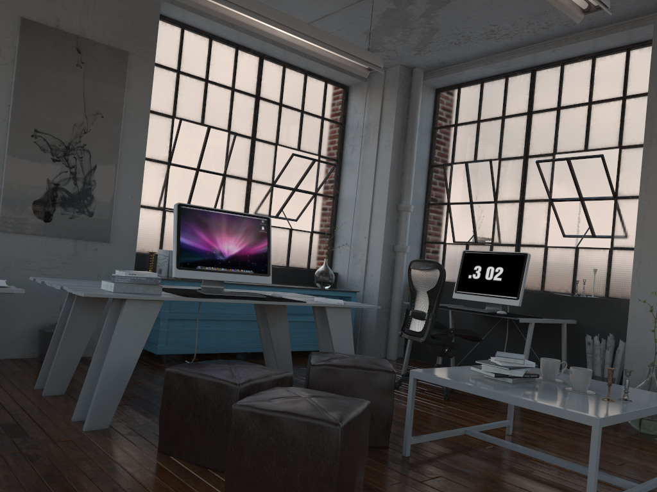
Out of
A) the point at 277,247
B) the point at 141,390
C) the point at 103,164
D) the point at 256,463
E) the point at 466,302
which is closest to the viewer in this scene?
the point at 256,463

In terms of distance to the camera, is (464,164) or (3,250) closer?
(3,250)

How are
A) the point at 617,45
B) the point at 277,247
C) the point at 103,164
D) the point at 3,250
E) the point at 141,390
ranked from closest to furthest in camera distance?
the point at 141,390 < the point at 3,250 < the point at 103,164 < the point at 617,45 < the point at 277,247

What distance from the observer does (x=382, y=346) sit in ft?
20.8

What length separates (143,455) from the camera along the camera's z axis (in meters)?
2.58

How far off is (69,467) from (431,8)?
444 cm

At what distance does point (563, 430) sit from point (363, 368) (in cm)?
169

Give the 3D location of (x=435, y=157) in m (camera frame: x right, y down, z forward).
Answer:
(1.25, -1.22, 6.67)

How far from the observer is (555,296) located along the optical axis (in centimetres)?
524

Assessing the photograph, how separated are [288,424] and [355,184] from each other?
16.1ft

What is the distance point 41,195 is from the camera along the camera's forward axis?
14.7 ft

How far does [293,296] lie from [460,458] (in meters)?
1.76

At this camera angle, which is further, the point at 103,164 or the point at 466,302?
the point at 466,302

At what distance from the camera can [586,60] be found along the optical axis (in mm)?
5374

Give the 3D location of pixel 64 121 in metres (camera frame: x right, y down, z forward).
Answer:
(-2.12, -1.13, 4.57)

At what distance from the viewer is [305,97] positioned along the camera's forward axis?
6517 mm

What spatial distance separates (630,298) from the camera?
15.1 feet

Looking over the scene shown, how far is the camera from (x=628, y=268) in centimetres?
493

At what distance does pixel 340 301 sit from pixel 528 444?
4.94 ft

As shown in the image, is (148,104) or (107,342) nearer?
(107,342)

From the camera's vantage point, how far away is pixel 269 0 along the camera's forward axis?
5.06m

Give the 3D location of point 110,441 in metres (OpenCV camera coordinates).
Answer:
(-1.05, 0.87, 2.74)

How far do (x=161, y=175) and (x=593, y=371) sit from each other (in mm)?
4272
